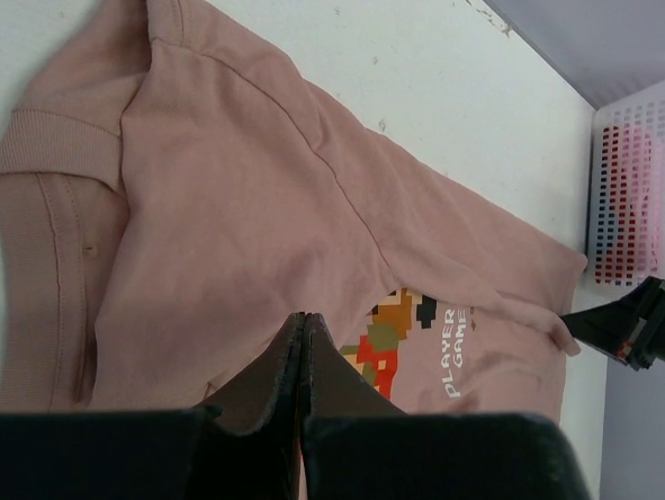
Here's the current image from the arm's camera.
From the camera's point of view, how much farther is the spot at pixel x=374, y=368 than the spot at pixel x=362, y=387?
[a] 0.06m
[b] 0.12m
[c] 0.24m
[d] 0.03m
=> c
